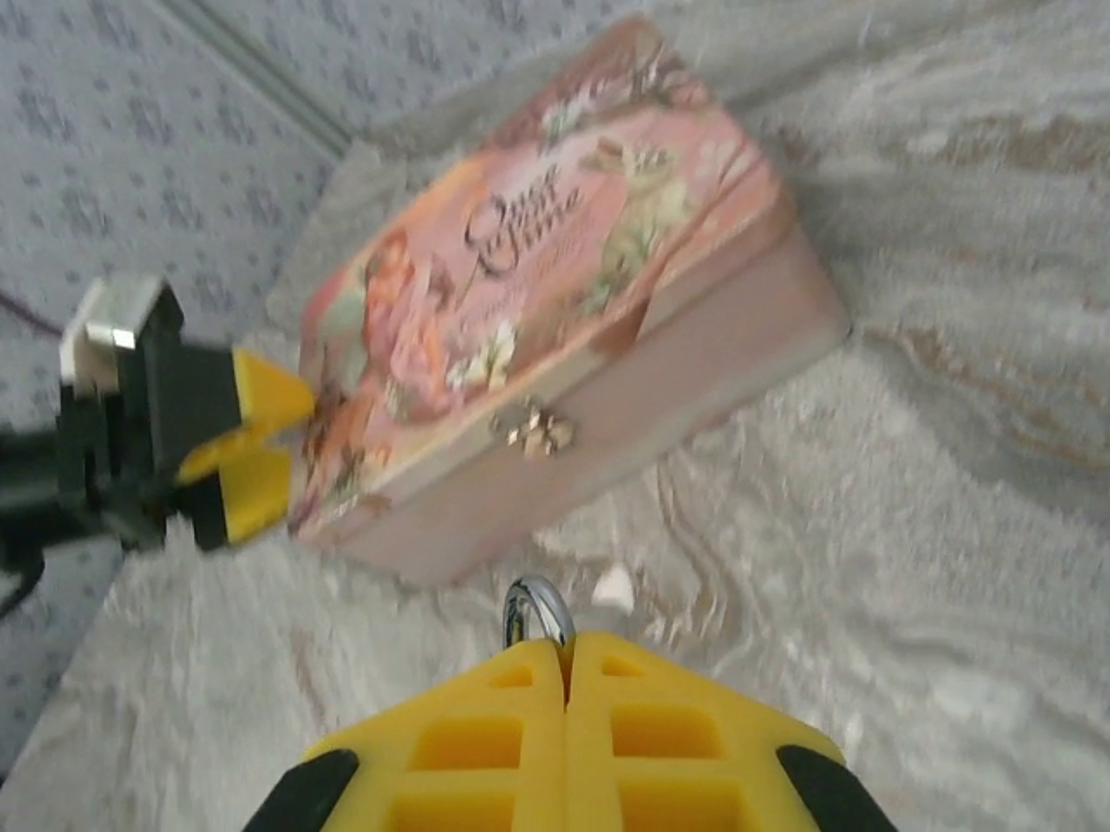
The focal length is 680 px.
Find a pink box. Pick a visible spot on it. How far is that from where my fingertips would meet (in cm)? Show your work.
Where the fingertips would meet: at (564, 673), depth ≈ 9.3 cm
Pink box: at (607, 278), depth ≈ 24.2 cm
Ahead = object depth - fingertip depth = 24.2 - 9.3 = 14.9 cm
Right of the fingertips ≈ 1.7 cm
Down from the fingertips ≈ -8.5 cm
Straight-line distance = √(ahead² + right² + down²) = √(14.9² + 1.7² + (-8.5)²) = 17.2 cm
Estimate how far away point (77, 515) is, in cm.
26.7
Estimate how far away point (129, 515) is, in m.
0.28
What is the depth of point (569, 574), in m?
0.30
